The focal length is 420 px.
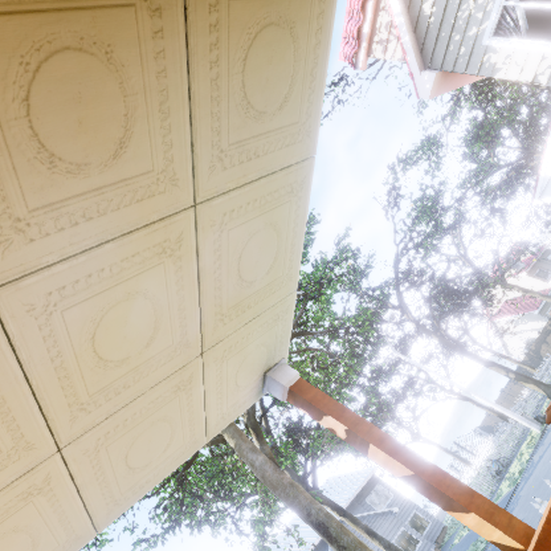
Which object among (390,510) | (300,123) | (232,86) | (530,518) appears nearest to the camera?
(232,86)

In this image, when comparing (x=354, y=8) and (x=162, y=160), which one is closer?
(x=162, y=160)

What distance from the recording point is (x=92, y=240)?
1.69 metres

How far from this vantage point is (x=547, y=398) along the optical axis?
25.1 m

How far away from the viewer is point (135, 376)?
2211 mm

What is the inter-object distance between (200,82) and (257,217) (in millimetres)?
849

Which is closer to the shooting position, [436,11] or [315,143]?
[315,143]

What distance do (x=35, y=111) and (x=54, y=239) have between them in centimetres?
43

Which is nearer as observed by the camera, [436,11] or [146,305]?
[146,305]

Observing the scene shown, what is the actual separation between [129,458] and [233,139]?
1.95 metres

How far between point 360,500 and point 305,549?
5986 millimetres

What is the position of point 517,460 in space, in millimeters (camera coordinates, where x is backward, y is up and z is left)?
(-21298, -9243, -11785)

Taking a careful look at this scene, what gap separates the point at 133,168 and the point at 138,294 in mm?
593

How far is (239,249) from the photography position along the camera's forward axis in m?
2.51

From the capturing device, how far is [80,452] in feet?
6.83

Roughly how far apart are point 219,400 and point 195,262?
1.28 metres

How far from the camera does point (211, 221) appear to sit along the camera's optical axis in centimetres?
223

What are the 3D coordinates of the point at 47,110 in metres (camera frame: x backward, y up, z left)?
(-1.39, 0.53, 0.75)

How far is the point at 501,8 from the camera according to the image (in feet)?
29.6

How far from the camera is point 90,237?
1681mm

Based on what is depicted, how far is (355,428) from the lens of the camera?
3127 mm

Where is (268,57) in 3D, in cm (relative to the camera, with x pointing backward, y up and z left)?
(-212, 98, 5)

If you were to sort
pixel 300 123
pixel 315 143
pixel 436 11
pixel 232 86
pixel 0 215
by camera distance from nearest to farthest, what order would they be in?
pixel 0 215 → pixel 232 86 → pixel 300 123 → pixel 315 143 → pixel 436 11
